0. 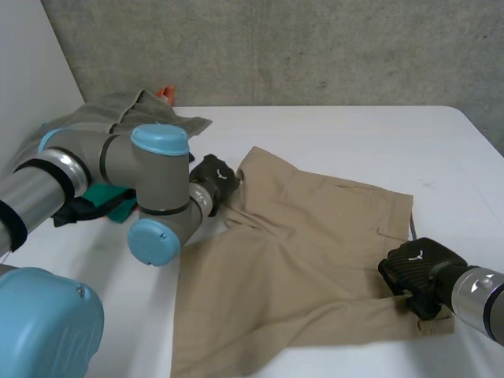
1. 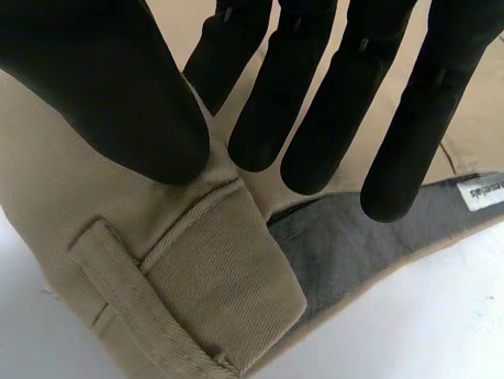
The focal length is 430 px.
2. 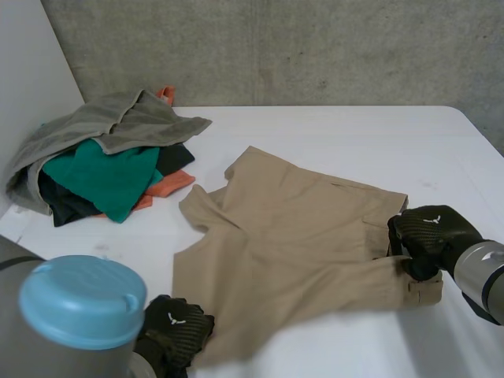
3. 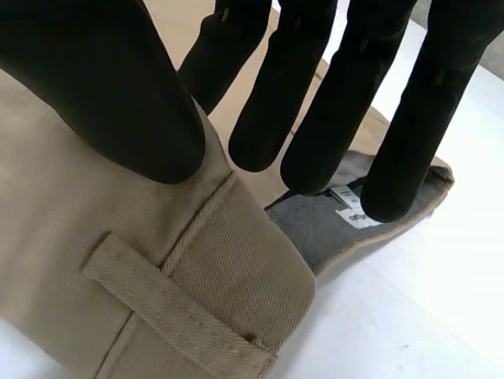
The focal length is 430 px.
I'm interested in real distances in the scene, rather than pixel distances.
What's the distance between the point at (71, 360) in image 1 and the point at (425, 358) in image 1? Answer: Approx. 5.4 inches
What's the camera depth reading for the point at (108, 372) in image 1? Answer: Approx. 5.2 inches
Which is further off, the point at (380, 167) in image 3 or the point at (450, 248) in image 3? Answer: The point at (450, 248) in image 3
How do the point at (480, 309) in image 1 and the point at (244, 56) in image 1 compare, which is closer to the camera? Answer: The point at (244, 56) in image 1
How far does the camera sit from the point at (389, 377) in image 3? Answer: Approx. 7.9 inches
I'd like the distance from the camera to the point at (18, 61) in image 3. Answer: Approx. 2.4 inches
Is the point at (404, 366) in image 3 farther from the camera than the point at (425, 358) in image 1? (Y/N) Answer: Y
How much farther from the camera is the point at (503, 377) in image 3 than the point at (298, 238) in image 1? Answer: 1.6 inches
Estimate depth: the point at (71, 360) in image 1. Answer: Approx. 5.1 inches
